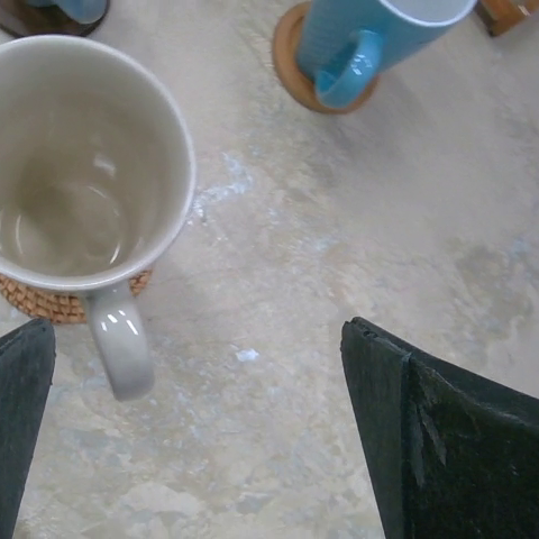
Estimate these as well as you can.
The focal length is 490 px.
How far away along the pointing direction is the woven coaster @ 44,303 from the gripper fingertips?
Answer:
9.0 cm
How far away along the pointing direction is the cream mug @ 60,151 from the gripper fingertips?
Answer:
12.0 cm
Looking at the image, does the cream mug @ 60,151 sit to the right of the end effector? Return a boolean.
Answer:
false
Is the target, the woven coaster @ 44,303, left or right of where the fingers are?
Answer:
left
